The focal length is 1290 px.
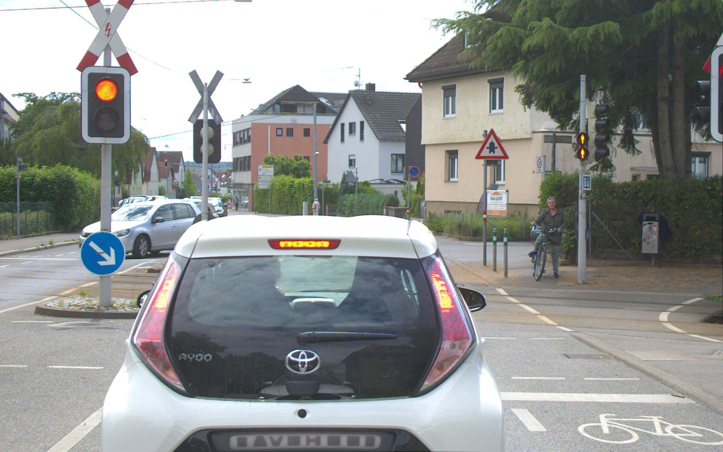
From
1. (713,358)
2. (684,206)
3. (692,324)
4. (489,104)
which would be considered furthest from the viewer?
(489,104)

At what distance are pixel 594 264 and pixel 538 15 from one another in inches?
254

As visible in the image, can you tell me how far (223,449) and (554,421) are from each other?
4974mm

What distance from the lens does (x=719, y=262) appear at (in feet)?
90.1

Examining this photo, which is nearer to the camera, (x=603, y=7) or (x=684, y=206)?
(x=603, y=7)

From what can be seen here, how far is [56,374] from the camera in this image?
37.7 ft

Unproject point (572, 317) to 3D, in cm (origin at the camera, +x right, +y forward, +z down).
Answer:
(322, 1953, 144)

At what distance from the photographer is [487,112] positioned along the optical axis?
177 ft

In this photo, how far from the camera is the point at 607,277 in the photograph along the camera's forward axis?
26.4 metres

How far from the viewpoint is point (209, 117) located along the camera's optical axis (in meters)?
29.8

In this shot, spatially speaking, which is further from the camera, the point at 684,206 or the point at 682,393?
the point at 684,206

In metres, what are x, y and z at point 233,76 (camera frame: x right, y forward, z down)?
(-2.90, 29.72, -3.31)

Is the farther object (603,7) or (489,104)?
(489,104)

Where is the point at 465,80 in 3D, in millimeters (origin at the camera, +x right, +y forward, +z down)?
(4589, 55759, -6036)

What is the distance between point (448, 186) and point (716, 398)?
4709cm

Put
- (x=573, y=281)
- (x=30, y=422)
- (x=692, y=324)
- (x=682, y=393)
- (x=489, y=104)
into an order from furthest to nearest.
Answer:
(x=489, y=104), (x=573, y=281), (x=692, y=324), (x=682, y=393), (x=30, y=422)

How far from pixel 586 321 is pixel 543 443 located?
419 inches

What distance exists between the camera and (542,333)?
55.0 feet

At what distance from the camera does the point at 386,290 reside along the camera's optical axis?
5.14 metres

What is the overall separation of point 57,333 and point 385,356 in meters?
10.7

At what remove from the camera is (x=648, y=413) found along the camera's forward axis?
995 cm

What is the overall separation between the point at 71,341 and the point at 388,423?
970 centimetres

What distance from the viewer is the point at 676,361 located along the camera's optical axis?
13.2 metres
